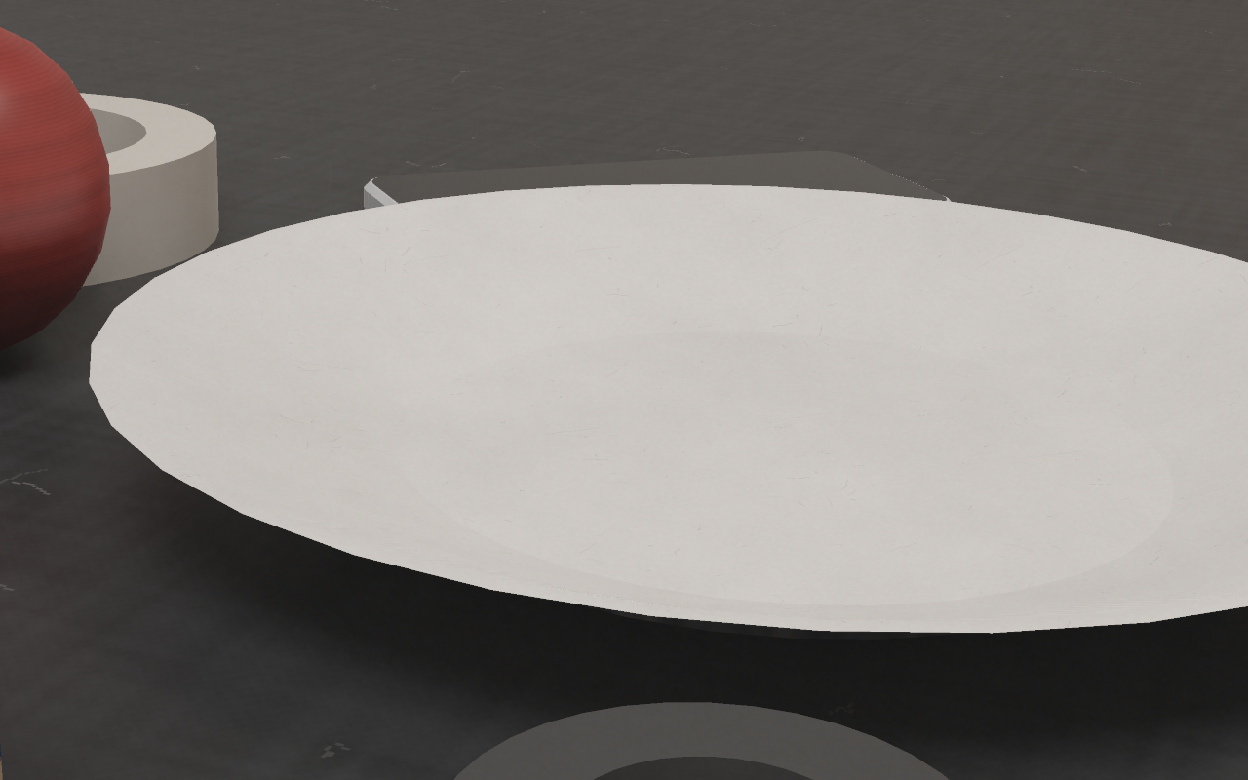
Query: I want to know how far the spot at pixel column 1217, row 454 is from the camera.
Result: 35.6 cm
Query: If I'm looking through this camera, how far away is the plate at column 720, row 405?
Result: 38.0 cm
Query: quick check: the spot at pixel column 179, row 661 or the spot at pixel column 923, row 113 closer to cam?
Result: the spot at pixel column 179, row 661
